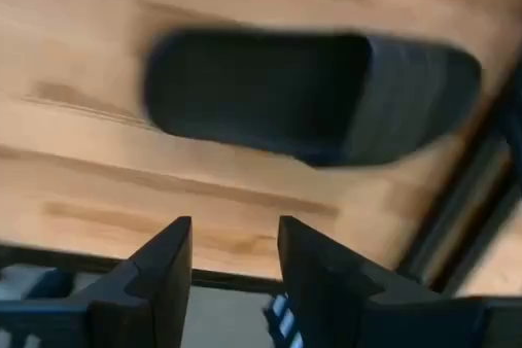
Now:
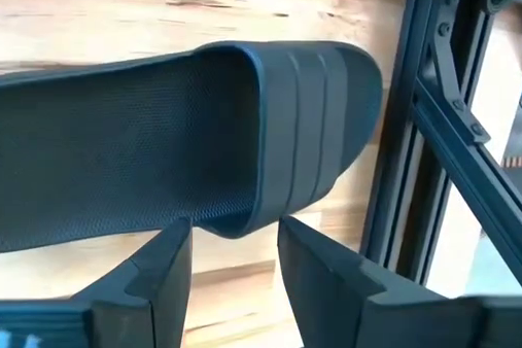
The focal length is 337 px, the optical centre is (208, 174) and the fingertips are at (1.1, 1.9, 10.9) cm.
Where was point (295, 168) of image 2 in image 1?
[381, 131]
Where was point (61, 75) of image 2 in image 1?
[243, 31]
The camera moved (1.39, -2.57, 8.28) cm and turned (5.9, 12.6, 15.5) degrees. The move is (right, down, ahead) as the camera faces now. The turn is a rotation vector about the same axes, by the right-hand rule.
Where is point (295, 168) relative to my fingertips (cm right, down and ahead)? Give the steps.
Match in image 1: (381, 131)
Lens distortion: small
Corrected for the turn = (381, 131) rotated by (-5.9, -12.6, -15.5) degrees = (284, 136)
Disparity in y = 136 - 168 = -32 px
Pixels from centre = 136 - 174 = -38 px
Depth = (focal length * move down - pixels from centre * move ahead) / disparity = (337 * (-2.57) - (-38) * 8.28) / (-32) = (-866.09 - (-314.64)) / (-32) = -551.45 / (-32) = 17.2 cm
Right of the camera = (x - centre x) * depth / focal length = (295 - 208) * 17.2 / 337 = 4.4 cm
Down from the camera = (y - centre y) * depth / focal length = (168 - 174) * 17.2 / 337 = -0.3 cm
From the fingertips = (right, down, depth) - fingertips = (4.4, -0.3, 17.2) - (1.1, 1.9, 10.9) = (3.3, -2.2, 6.3) cm
Is that point where the fingertips would close? no
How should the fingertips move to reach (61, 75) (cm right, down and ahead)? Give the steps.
Match in image 1: (243, 31)
Lens distortion: small
Corrected for the turn = (243, 31) rotated by (-5.9, -12.6, -15.5) degrees = (135, 74)
Disparity in x = 135 - 61 = 74 px
Pixels from centre = 135 - 208 = -73 px
Depth = (focal length * move right - pixels from centre * move ahead) / disparity = (337 * 1.39 - (-73) * 8.28) / 74 = (468.43 - (-604.44)) / 74 = 1072.87 / 74 = 14.5 cm
Right of the camera = (x - centre x) * depth / focal length = (61 - 208) * 14.5 / 337 = -6.3 cm
Down from the camera = (y - centre y) * depth / focal length = (75 - 174) * 14.5 / 337 = -4.3 cm
From the fingertips = (right, down, depth) - fingertips = (-6.3, -4.3, 14.5) - (1.1, 1.9, 10.9) = (-7.4, -6.2, 3.6) cm
Is that point where the fingertips would close? no
